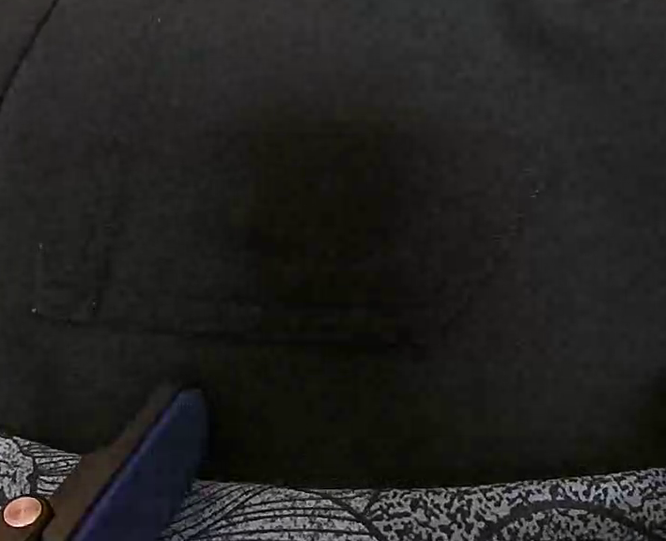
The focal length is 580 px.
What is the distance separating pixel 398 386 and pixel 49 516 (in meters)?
0.07

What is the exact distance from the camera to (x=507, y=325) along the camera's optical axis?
109 mm

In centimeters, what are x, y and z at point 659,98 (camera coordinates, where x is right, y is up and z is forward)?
(7.5, 4.0, 11.5)

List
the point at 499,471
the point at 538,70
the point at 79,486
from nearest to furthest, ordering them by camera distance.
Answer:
the point at 79,486 → the point at 499,471 → the point at 538,70

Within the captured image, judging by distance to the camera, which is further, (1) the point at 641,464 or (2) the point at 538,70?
(2) the point at 538,70

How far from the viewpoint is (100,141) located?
0.13m

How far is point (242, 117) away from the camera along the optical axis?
12.9 centimetres

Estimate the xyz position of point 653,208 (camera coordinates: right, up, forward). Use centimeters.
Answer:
(6.7, 1.2, 10.8)

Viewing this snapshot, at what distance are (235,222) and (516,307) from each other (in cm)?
6.1

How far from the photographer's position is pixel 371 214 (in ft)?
0.39

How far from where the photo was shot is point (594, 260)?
0.11m

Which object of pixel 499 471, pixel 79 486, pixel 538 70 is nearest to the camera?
pixel 79 486

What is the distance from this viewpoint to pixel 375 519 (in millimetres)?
105

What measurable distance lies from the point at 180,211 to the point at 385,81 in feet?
0.18

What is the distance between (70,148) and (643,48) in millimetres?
143

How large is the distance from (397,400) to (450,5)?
9.9cm

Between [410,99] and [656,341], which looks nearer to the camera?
[656,341]

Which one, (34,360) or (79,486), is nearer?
(79,486)

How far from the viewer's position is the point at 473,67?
5.07 inches

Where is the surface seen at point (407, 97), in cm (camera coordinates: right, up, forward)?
(1.6, 4.0, 12.8)

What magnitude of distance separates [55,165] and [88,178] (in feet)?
0.04

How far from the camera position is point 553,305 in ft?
0.35

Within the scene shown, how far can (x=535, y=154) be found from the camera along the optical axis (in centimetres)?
11.8
